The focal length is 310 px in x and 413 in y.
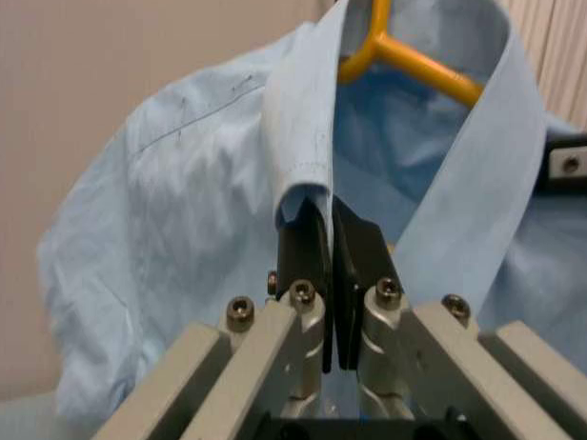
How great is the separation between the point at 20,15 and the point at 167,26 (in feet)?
0.604

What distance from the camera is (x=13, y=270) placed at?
0.436m

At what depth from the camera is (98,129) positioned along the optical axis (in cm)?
46.7

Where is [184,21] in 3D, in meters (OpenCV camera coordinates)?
(-0.183, -0.251, 0.515)

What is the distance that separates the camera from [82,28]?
430mm

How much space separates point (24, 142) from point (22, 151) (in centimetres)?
1.0

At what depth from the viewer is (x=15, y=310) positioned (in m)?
0.447

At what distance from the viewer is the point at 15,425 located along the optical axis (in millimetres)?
432

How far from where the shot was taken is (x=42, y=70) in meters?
0.412

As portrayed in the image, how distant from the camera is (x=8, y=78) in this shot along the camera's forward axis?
1.289 feet

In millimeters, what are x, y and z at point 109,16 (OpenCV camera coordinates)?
(-270, -223, 447)

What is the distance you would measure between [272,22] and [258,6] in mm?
37

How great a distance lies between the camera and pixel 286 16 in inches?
25.17

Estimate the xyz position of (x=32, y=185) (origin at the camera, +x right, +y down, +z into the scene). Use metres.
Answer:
(-0.367, -0.037, 0.431)

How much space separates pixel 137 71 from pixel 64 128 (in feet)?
0.401

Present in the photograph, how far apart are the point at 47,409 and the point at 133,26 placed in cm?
45.9

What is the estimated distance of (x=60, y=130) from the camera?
438 mm

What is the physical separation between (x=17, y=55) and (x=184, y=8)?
235 mm
